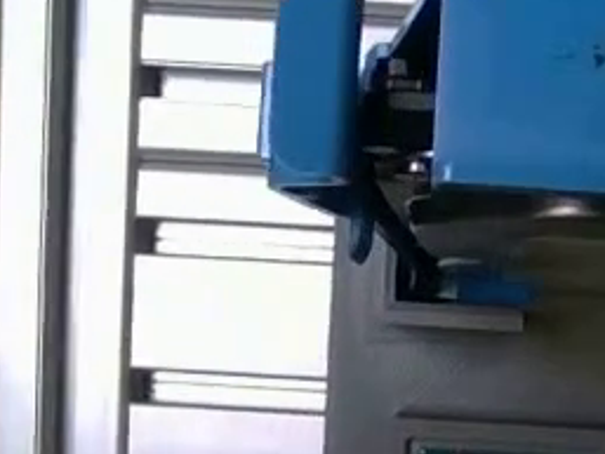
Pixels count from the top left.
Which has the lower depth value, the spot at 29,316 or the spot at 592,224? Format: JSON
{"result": "spot at 592,224"}
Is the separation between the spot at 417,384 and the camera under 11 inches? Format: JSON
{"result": true}
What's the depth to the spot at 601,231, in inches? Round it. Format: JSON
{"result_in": 4}
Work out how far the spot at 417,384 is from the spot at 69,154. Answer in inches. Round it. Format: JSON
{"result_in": 4}
